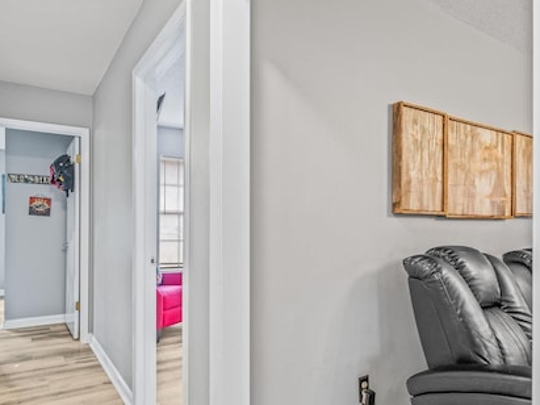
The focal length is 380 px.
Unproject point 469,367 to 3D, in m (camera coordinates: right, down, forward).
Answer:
(0.73, 0.61, 1.44)

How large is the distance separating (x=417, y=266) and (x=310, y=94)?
89 cm

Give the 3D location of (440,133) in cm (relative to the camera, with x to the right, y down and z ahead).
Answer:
(96, -38, 227)

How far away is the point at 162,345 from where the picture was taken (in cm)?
359

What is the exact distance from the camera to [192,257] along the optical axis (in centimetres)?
156

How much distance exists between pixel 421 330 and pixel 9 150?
4563 mm

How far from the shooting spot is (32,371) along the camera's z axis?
282 cm

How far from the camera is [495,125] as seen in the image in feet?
8.99

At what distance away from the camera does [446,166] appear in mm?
2282

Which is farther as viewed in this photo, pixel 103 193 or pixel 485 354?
pixel 103 193

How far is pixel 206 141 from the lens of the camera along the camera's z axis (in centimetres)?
150

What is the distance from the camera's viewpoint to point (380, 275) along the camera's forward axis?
78.4 inches

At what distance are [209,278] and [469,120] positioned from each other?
2.00 metres

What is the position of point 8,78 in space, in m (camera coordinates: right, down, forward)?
(-2.31, -1.09, 3.24)

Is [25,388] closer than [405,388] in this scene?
No

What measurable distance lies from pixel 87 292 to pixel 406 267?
302 centimetres

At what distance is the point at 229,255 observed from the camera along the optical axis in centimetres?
138

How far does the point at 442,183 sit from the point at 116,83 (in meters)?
2.39

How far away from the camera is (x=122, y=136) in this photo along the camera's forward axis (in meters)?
2.71

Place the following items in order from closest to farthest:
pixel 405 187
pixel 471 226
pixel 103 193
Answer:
pixel 405 187, pixel 471 226, pixel 103 193

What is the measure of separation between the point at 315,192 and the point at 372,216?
39 cm

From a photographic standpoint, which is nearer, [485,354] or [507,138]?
[485,354]

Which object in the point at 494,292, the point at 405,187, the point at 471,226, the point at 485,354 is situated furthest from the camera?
the point at 471,226
